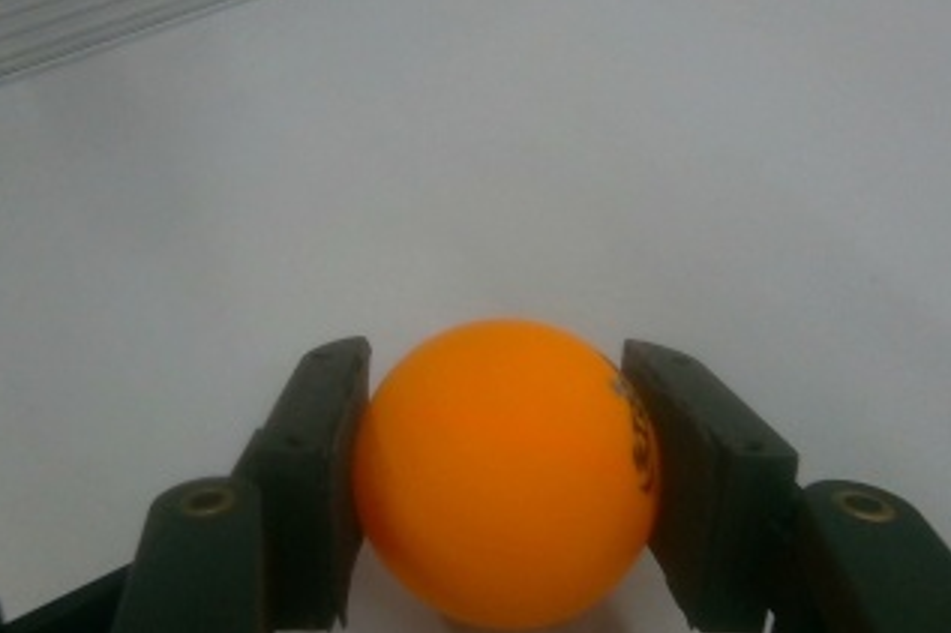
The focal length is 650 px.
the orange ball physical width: 0.034 m
